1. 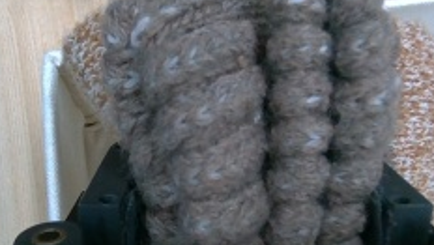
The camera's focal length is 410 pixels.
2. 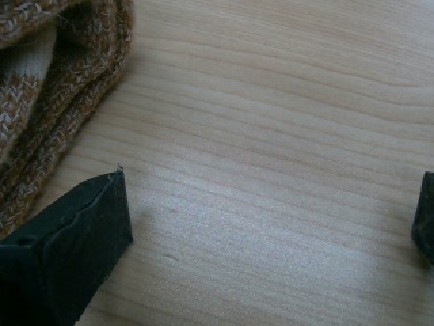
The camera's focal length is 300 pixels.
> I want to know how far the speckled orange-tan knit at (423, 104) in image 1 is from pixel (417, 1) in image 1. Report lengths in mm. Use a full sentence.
Going straight from the speckled orange-tan knit at (423, 104) in image 1 to pixel (417, 1) in image 1 covers 89 mm.
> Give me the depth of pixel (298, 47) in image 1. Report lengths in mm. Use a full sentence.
The camera is separated from pixel (298, 47) in image 1 by 71 mm.
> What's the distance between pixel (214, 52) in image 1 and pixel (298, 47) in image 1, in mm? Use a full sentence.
A string stretched from pixel (214, 52) in image 1 to pixel (298, 47) in image 1 would measure 15 mm.
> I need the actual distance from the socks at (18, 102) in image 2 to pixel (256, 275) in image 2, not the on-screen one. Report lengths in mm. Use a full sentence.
The distance of the socks at (18, 102) in image 2 from pixel (256, 275) in image 2 is about 87 mm.
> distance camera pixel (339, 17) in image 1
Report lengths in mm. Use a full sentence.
The depth of pixel (339, 17) in image 1 is 73 mm.
